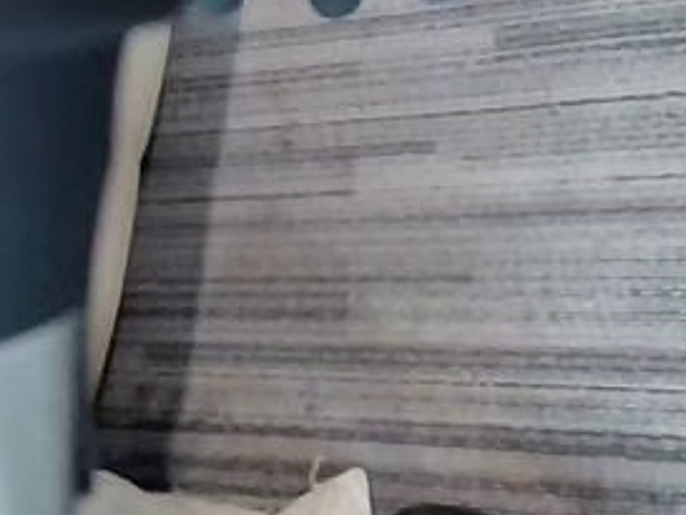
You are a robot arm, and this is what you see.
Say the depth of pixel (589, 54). 50.6 centimeters
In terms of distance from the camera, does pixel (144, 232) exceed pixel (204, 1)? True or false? True
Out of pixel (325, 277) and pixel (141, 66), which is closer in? Pixel (325, 277)
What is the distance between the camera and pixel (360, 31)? 56.4 centimeters
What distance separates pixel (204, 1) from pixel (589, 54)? 42.5 centimeters
